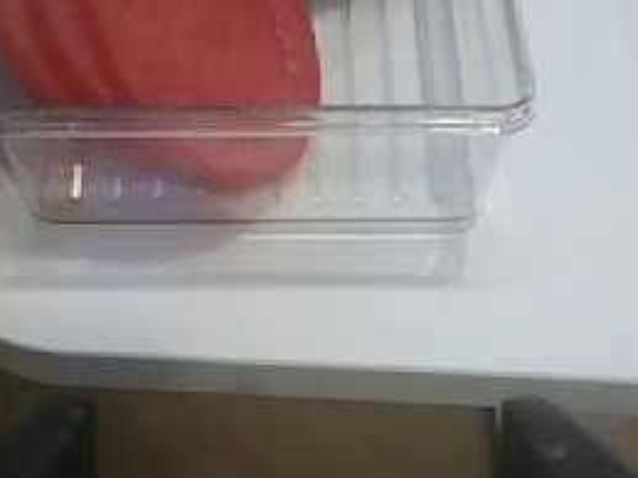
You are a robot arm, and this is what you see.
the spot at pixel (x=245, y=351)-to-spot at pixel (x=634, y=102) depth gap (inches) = 2.2
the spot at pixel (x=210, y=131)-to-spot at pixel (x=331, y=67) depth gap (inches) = 3.0
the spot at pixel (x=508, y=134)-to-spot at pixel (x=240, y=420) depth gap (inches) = 33.7
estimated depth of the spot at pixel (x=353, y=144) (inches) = 12.6
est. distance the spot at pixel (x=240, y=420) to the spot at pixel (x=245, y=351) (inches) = 34.1
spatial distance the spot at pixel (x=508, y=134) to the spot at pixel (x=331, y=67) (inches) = 3.2
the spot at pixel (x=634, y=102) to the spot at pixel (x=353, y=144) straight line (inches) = 3.5
